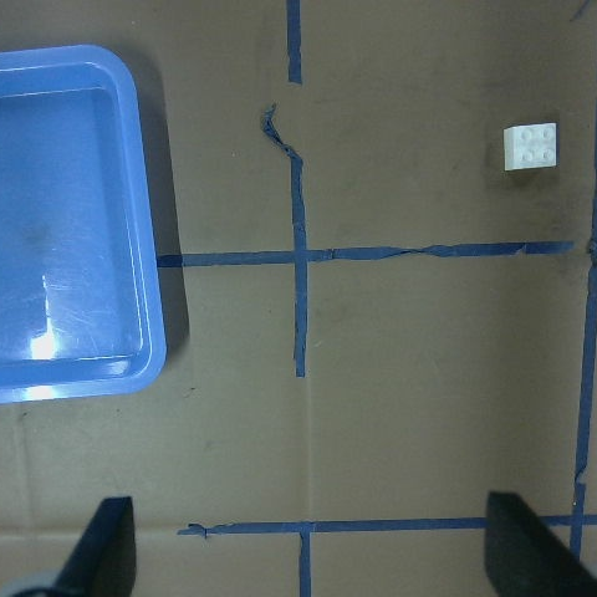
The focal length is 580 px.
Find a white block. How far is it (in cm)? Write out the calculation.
Position in the image: (530, 143)
Endpoints: (505, 147), (555, 145)
Size in the image = sqrt((555 - 505)^2 + (147 - 145)^2) = 50 px
Real size: about 3.5 cm
Depth = focal length * real size / size in the image = 580 * 3.5 / 50 = 40.6 cm
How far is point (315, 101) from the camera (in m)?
0.449
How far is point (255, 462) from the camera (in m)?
0.501
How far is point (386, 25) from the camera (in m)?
0.438
